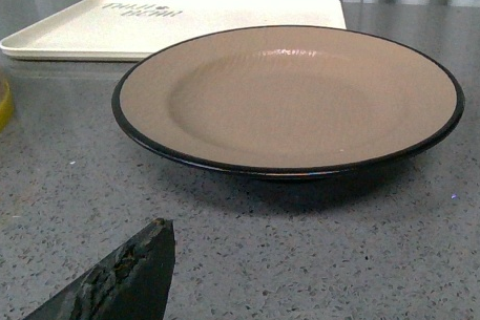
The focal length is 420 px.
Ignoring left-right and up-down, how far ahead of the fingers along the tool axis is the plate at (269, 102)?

8.5 inches.

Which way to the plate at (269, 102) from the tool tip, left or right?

Left.

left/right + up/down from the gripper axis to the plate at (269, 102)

1.3 inches to the left; 2.6 inches down.

